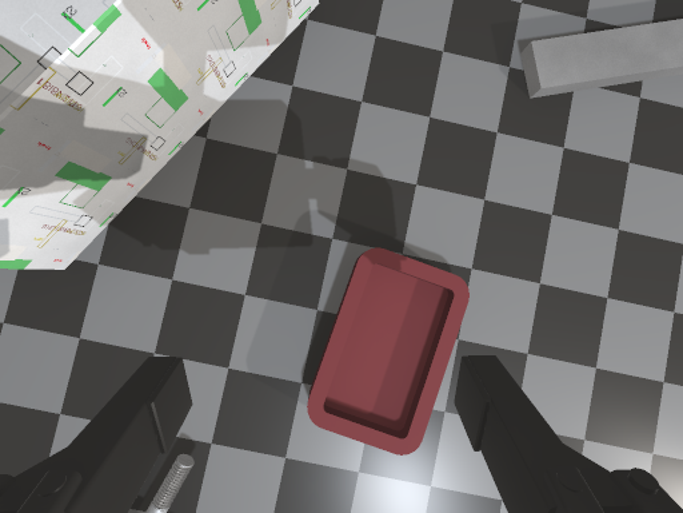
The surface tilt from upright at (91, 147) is 0°.
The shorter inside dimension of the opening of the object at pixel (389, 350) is 4.8 centimeters.
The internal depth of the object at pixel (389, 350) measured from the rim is 0.9 centimeters.
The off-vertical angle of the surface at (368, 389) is 90°.
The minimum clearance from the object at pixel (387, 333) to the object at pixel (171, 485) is 6.9 centimeters.
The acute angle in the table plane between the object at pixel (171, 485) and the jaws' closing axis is 61°.
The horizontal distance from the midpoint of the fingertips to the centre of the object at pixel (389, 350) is 3.5 centimeters.
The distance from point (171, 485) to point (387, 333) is 13.9 centimeters.
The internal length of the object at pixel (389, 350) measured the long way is 8.4 centimeters.
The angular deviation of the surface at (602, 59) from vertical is 90°.
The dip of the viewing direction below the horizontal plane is 86°.
